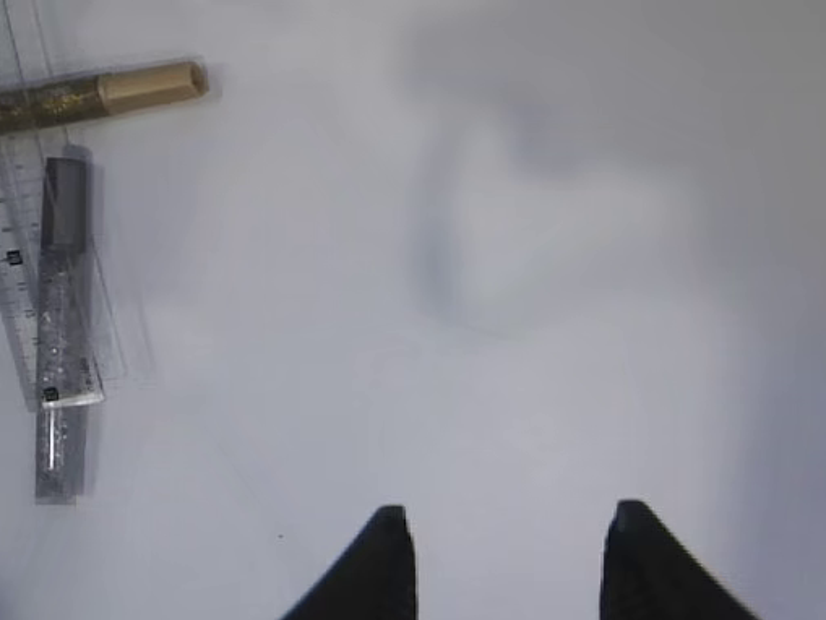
**If the goal is to get the ruler at (x=15, y=155) farther from the photo's vertical midline, should I tap its right or left side?**
right

**Is the pixel column number of the ruler at (x=15, y=155) higher than that of the image's centre column?**
no

